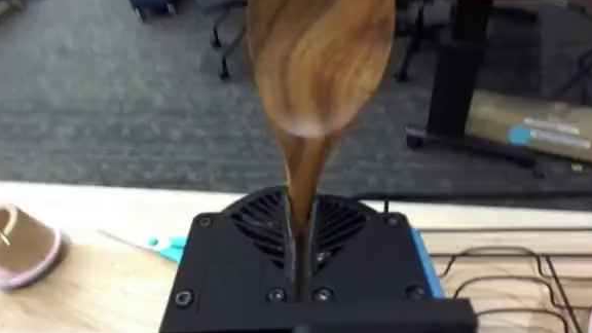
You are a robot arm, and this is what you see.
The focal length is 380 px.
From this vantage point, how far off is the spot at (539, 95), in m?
It's roughly 1.849 meters from the lens.
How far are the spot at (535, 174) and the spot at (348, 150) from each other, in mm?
It's about 768 millimeters.
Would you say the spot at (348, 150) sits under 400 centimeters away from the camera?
Yes.
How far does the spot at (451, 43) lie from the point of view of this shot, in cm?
128.6 centimeters, roughly.
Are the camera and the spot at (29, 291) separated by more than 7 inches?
Yes.
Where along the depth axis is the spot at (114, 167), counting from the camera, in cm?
About 185.2 centimeters from the camera.
